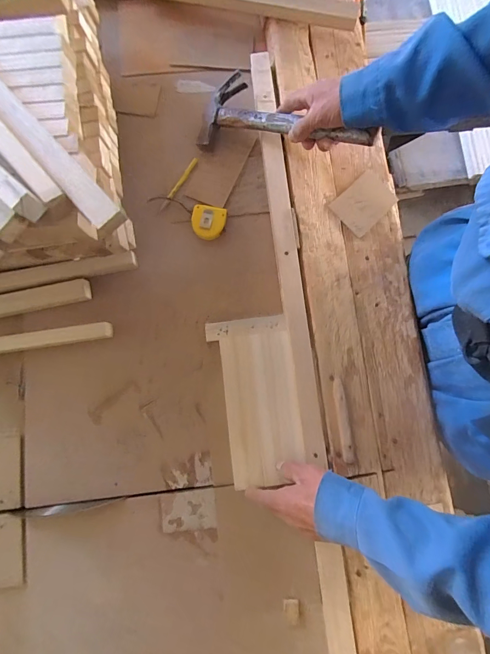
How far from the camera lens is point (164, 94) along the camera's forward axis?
57.1 centimetres

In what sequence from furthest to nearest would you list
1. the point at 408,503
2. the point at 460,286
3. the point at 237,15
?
the point at 237,15 > the point at 408,503 > the point at 460,286

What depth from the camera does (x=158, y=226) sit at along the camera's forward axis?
1.766ft

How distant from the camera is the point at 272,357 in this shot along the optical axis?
1.602 feet

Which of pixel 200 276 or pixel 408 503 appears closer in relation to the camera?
pixel 408 503

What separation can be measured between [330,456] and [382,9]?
1743mm

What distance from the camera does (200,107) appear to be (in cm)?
57.0

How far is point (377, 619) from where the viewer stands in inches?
17.44

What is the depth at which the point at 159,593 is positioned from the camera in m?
0.489

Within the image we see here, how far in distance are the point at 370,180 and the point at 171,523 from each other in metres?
0.628

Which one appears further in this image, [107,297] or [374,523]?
[107,297]

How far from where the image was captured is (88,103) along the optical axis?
0.430 m

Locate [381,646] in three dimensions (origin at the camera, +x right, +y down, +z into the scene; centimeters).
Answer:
(18.7, 43.6, 43.9)

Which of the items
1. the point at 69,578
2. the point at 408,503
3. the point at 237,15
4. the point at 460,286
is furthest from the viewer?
the point at 237,15

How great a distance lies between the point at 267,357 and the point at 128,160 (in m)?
0.410

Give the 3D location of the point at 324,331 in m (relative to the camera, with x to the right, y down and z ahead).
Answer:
(0.123, 0.007, 0.495)

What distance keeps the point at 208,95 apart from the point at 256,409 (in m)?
0.541

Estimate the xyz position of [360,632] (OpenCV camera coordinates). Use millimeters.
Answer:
(159, 417, 441)

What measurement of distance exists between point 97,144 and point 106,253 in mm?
140

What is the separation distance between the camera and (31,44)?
0.361 m

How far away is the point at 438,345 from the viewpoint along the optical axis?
1.503ft

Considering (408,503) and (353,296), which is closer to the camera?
(408,503)

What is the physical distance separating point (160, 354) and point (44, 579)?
1.211 feet
